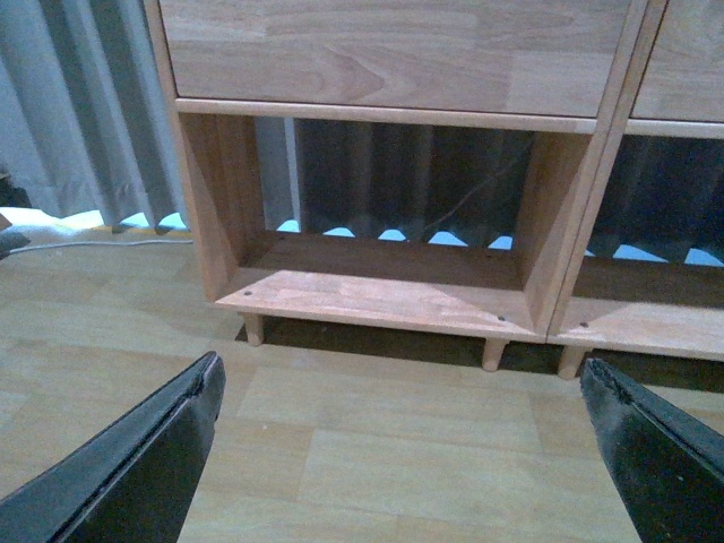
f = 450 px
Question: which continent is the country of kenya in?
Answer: kenya is in africa.

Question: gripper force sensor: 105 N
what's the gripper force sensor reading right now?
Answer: the gripper force sensor reads 105 n.

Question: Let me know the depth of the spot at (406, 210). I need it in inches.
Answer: The camera is 41.2 in from the spot at (406, 210).

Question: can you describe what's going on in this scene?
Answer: a light wooden cabinet with open lower compartments stands on short legs on a pale wood floor, with a long curtain hanging behind it. a cable runs along the floor on the left, and two dark gripper fingers poke in from the bottom corners.

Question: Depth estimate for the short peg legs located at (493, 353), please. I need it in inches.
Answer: That's 31.2 in.

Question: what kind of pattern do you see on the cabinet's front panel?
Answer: wood grain

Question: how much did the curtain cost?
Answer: can't tell from the photo

